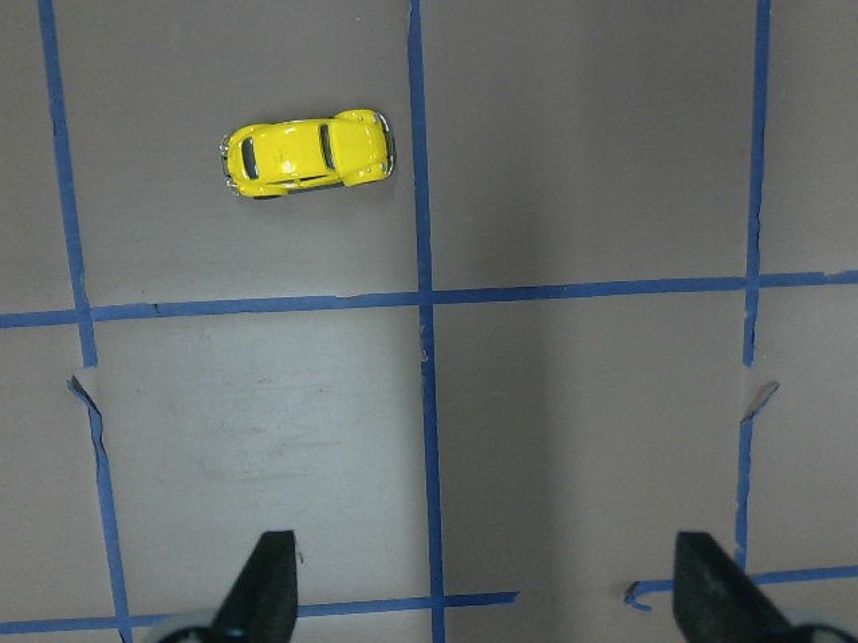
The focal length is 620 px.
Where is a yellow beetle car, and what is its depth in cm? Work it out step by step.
Position in the image: (270, 160)
Edge pixels: (223, 166), (392, 142)
Apparent size = sqrt((392 - 223)^2 + (166 - 142)^2) = 171 px
Real size ≈ 11.3 cm
Depth = focal length * real size / apparent size = 620 * 11.3 / 171 = 41.0 cm
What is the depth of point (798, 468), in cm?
48.5
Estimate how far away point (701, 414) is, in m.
0.47
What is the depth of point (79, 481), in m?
0.46
